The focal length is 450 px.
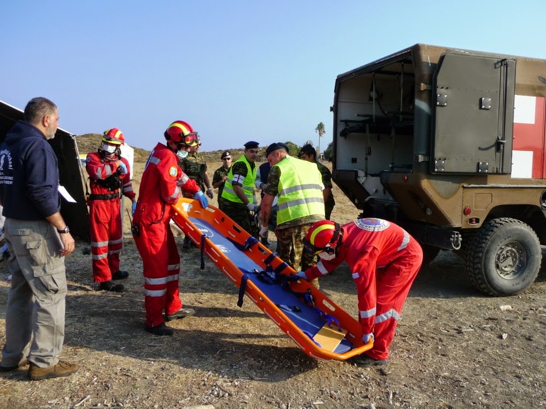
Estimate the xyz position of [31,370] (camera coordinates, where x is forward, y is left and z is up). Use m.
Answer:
(3.17, 1.70, -1.17)

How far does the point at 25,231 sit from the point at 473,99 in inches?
175

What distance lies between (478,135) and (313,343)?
3.13 meters

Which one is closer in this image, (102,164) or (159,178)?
(159,178)

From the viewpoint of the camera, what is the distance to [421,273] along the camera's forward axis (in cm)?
653

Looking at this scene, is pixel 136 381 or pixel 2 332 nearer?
pixel 136 381

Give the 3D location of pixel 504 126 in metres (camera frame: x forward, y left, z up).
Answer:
(4.95, -2.58, 0.87)

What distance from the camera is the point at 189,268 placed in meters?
6.51

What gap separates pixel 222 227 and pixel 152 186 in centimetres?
111

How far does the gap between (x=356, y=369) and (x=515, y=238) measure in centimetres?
294

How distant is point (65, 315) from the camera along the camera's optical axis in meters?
4.54

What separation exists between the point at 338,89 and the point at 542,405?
15.2 feet

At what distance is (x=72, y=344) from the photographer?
3.82 meters

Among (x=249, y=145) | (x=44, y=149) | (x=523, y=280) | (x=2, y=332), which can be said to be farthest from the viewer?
(x=249, y=145)

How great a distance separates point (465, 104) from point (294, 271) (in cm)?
262

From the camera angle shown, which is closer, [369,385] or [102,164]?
[369,385]

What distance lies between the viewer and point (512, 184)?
5096mm

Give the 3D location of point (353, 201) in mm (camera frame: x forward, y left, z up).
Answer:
(6828, -1235, 49)

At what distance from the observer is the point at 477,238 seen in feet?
16.8

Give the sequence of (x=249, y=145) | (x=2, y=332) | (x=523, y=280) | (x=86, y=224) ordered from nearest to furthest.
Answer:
(x=2, y=332)
(x=523, y=280)
(x=249, y=145)
(x=86, y=224)

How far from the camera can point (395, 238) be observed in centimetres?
358

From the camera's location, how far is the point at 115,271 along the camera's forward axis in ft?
19.2

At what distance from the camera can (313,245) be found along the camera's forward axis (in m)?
3.51
